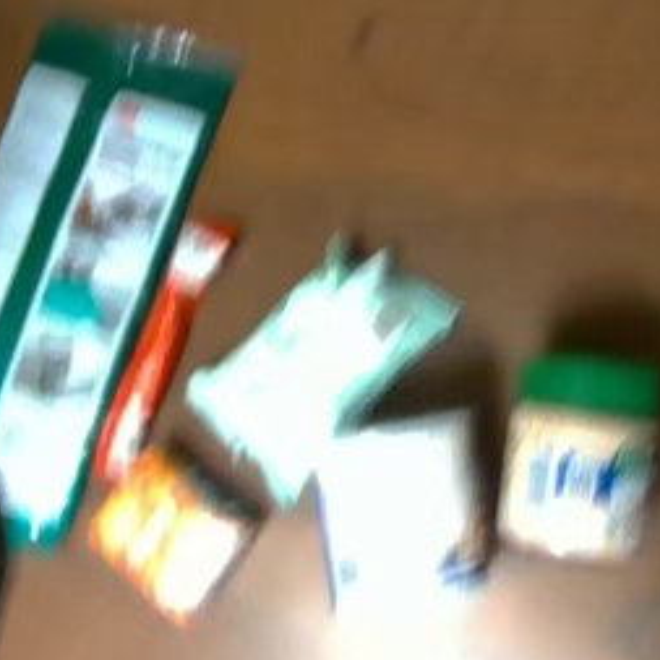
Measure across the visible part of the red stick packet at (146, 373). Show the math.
Real span ≈ 15.6 cm
Edge pixels: (102, 475), (212, 225)
Apparent span = √((212 − 102)² + (475 − 225)²) = 273 px
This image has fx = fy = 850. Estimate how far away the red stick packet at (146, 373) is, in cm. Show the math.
Distance from the camera = focal length × real span / apparent span = 850 × 15.6 / 273 = 48.6 cm
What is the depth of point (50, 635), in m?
0.48
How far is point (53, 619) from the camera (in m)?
0.48
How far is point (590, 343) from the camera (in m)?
0.44
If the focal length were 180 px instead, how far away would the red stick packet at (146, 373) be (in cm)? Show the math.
Distance from the camera = focal length × real span / apparent span = 180 × 15.6 / 273 = 10.3 cm
